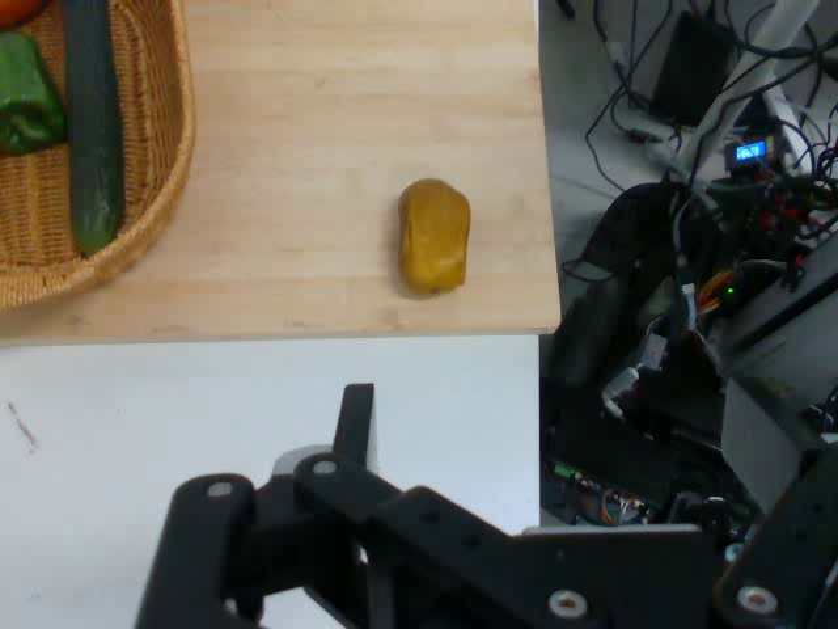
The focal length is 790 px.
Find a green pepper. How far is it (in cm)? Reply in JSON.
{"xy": [26, 95], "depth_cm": 59.8}
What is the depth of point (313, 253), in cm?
63.1
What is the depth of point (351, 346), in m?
0.620
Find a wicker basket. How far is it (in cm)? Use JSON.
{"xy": [159, 159], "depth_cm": 64.6}
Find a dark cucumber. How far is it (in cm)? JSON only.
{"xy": [94, 117], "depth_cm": 60.7}
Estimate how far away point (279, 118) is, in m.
0.670
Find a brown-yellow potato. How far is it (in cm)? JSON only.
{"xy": [434, 239], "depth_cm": 59.2}
